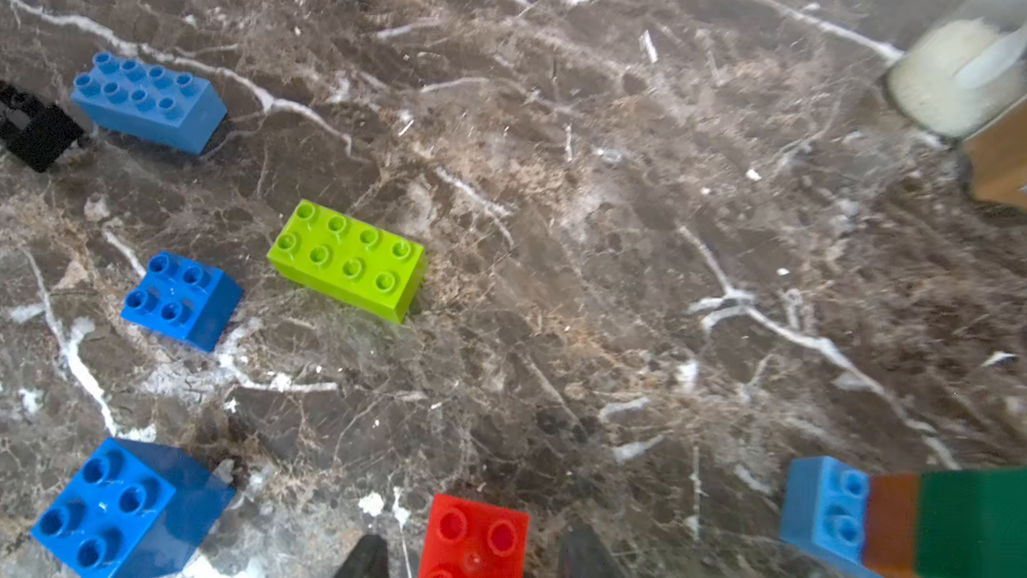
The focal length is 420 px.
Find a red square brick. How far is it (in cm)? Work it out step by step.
Pixel: (472, 565)
Edges: (421, 555), (522, 574)
Size in pixels = √((522 - 421)² + (574 - 555)²) = 103 px
Physical size ≈ 3.2 cm
Distance from the camera = focal length × physical size / size in pixels = 420 × 3.2 / 103 = 13.0 cm
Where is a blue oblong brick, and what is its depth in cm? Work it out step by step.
Pixel: (150, 103)
Edges: (137, 137), (159, 65)
Size in pixels = √((159 - 137)² + (137 - 65)²) = 75 px
Physical size ≈ 3.8 cm
Distance from the camera = focal length × physical size / size in pixels = 420 × 3.8 / 75 = 21.3 cm
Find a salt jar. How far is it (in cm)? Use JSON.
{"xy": [971, 66], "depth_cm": 22.7}
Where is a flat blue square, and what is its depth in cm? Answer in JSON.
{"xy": [179, 297], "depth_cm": 18.1}
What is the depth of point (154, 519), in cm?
13.3
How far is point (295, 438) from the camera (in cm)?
18.0
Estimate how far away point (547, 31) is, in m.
0.276
